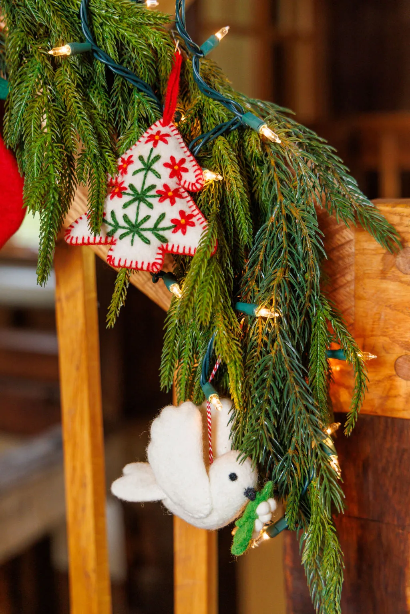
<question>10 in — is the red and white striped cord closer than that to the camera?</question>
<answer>No</answer>
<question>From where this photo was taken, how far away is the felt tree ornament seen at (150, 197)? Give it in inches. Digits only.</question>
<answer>23.8</answer>
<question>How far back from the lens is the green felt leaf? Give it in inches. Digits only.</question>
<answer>23.8</answer>
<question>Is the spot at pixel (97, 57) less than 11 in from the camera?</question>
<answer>No</answer>
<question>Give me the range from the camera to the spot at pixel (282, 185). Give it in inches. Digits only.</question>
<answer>24.1</answer>
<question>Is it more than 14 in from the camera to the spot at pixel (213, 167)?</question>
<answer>Yes</answer>
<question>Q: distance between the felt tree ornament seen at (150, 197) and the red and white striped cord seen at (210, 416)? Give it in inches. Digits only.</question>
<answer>6.9</answer>
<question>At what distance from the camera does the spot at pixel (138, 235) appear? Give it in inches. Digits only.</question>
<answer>23.8</answer>
